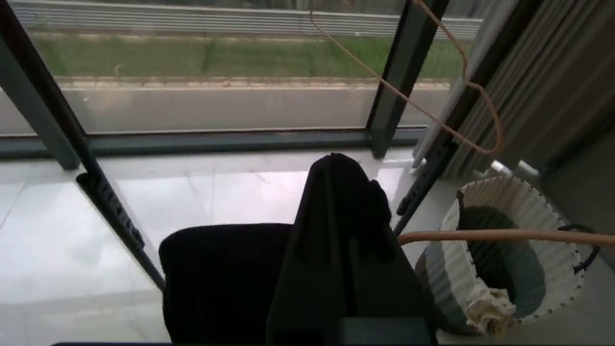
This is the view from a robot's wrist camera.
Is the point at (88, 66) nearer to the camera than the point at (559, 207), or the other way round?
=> The point at (88, 66)
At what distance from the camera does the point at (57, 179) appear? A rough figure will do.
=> About 132cm
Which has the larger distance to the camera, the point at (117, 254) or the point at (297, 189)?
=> The point at (297, 189)
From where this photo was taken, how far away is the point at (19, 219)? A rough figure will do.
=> About 120cm
